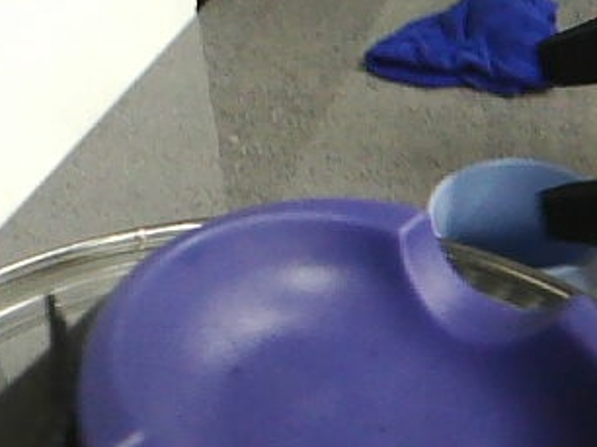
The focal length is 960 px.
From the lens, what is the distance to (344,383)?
0.382ft

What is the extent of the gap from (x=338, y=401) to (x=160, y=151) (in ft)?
1.873

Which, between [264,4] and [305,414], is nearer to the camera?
[305,414]

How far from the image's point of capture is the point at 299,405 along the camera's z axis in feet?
0.374

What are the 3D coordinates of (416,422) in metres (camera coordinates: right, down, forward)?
(0.014, 0.022, 0.113)

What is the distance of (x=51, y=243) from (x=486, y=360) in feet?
1.683

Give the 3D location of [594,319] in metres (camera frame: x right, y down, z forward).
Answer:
(0.035, 0.011, 0.113)

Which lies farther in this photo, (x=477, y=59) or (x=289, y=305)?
(x=477, y=59)

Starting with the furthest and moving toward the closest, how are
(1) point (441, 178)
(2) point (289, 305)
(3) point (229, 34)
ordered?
1. (3) point (229, 34)
2. (1) point (441, 178)
3. (2) point (289, 305)

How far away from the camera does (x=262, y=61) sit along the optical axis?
0.766m

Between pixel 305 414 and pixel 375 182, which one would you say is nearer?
pixel 305 414

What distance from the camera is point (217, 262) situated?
0.405 ft

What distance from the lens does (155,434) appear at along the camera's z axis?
0.104 m

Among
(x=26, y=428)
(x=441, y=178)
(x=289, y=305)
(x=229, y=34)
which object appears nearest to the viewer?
(x=26, y=428)

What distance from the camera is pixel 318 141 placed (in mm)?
670

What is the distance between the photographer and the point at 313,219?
0.418 ft

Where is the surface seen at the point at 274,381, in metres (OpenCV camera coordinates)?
(-0.003, 0.018, 0.116)

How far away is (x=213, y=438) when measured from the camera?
10.9 cm

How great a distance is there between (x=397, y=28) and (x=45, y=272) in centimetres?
63.9

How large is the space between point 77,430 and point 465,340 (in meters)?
0.045

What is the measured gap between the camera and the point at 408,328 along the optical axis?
0.121 metres

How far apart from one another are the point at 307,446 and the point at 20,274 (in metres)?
0.098

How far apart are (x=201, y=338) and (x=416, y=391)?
0.085 feet
